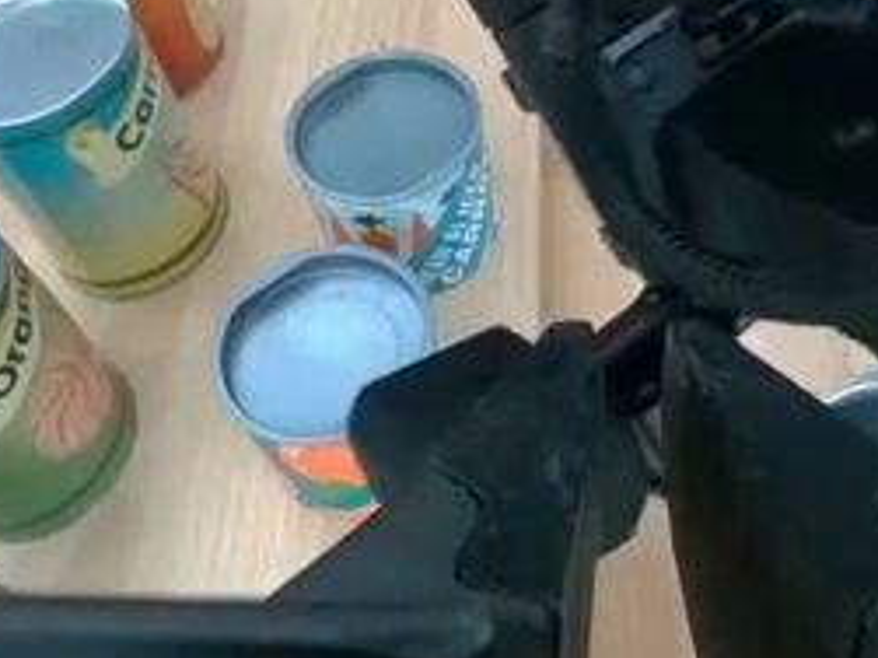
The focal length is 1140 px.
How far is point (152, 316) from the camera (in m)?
0.400
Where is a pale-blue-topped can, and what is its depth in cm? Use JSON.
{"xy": [386, 120], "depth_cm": 37.5}
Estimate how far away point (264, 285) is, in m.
0.335
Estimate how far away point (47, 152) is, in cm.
34.1
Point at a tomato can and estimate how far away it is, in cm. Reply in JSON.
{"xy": [334, 323], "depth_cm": 33.2}
